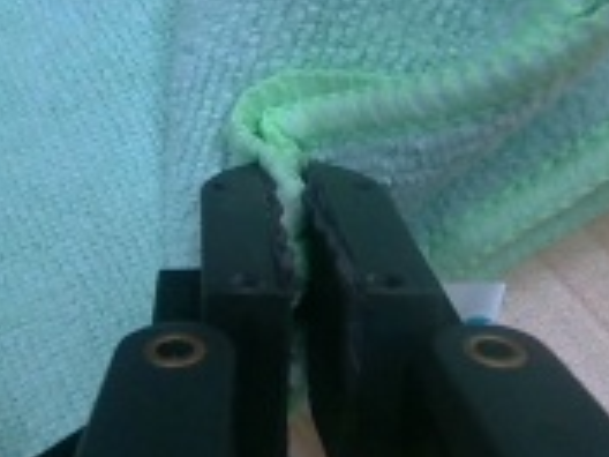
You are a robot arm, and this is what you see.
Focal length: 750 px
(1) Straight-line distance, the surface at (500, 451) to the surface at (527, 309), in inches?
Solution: 2.0 inches
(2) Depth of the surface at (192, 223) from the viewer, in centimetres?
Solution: 10.3 centimetres
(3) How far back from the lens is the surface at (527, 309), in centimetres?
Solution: 10.7 centimetres
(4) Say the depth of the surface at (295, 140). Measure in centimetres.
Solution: 10.1 centimetres
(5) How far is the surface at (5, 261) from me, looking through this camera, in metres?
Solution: 0.112 metres
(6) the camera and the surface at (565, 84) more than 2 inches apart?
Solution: yes
